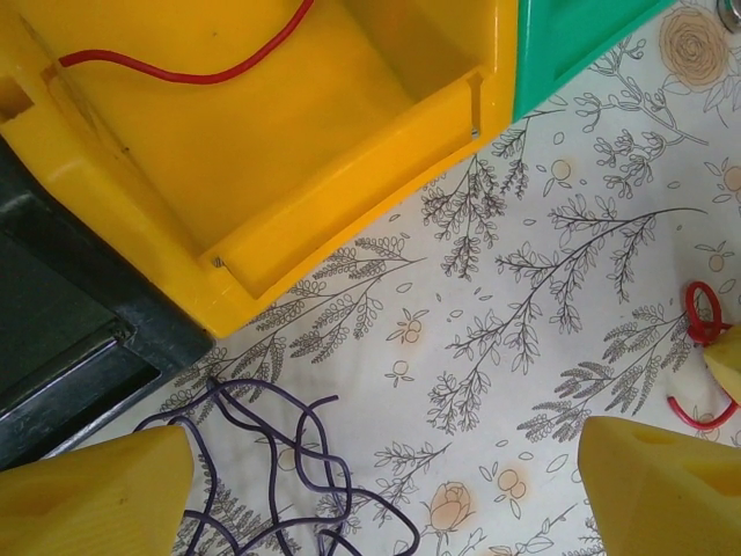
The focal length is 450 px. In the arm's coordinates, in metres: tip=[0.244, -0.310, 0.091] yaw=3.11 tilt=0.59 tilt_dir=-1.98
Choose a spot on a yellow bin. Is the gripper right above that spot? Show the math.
Yellow bin: at (227, 185)
Spot straight below the gripper: (333, 391)
Offset right in the image: about -0.038 m
Offset up in the image: about 0.074 m
Image right, in the arm's axes = (cos(yaw), sin(yaw)) = (cos(3.11), sin(3.11)) = (-1.000, 0.032)
Image up, in the arm's axes = (-sin(yaw), cos(yaw)) = (-0.032, -1.000)
Move = offset right * image right + offset up * image up = -0.038 * (-1.000, 0.032) + 0.074 * (-0.032, -1.000) = (0.036, -0.075) m
New position = tip + move = (0.244, -0.310) + (0.036, -0.075) = (0.280, -0.385) m
Length of the move = sqrt(0.036^2 + (-0.075)^2) = 0.083 m
Lined up (within 0.02 m)? 0.083 >= 0.02, so no
